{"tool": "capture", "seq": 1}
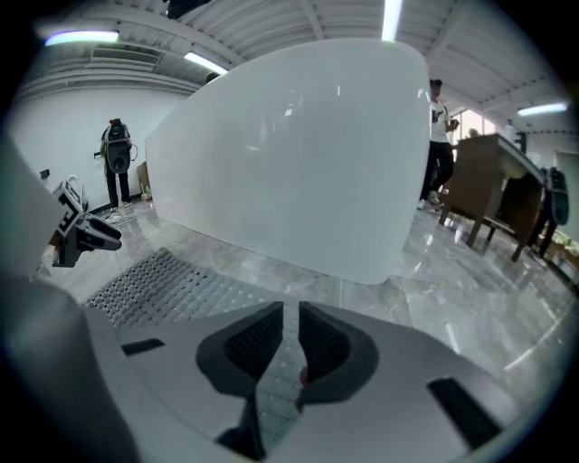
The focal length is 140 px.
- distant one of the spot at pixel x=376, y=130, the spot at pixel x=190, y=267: The spot at pixel x=190, y=267.
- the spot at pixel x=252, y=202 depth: 363 millimetres.
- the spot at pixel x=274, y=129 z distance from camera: 258 millimetres.
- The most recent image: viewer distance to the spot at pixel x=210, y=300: 259 millimetres.
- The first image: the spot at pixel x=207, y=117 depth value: 305 millimetres.
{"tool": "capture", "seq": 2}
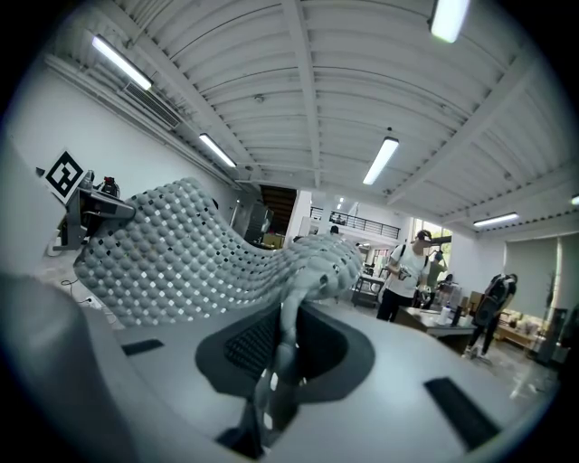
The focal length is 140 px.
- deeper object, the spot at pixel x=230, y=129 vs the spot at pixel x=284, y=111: The spot at pixel x=230, y=129.
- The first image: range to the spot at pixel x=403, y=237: 250 millimetres.
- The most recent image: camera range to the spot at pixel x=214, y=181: 3791 millimetres.
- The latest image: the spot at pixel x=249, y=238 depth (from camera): 3916 millimetres.
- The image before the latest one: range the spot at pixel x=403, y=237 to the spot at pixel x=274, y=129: 370 millimetres.
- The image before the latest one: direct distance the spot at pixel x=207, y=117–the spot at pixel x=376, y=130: 456 millimetres.
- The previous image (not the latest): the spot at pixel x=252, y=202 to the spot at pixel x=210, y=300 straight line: 263 millimetres.
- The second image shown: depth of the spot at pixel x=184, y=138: 2412 millimetres.
